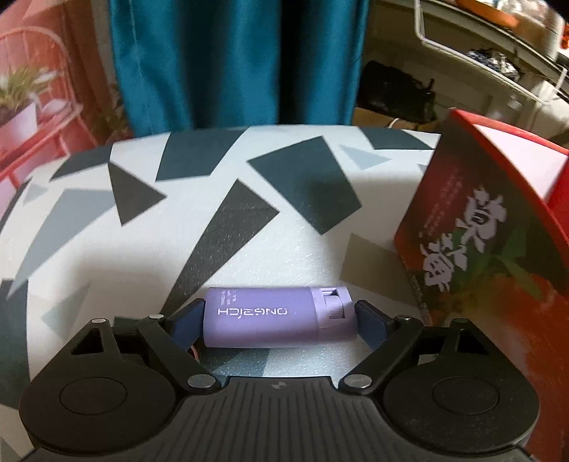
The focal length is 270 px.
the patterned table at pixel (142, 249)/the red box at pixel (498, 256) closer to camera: red box
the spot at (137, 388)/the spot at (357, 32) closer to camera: spot at (137, 388)
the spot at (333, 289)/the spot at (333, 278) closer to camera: spot at (333, 289)
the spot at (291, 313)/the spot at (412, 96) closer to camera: spot at (291, 313)
